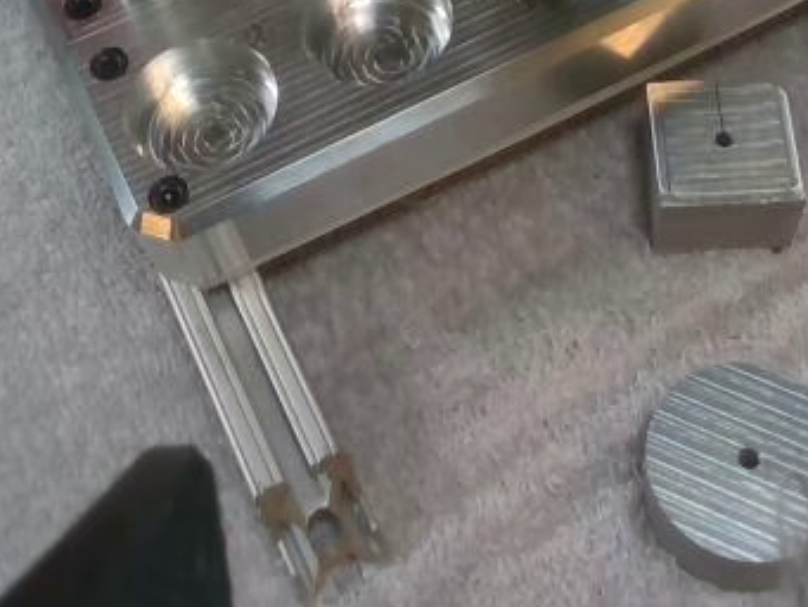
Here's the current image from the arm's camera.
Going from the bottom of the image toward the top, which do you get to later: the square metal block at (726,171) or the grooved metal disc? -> the square metal block
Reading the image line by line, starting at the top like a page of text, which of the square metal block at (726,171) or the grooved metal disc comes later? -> the grooved metal disc
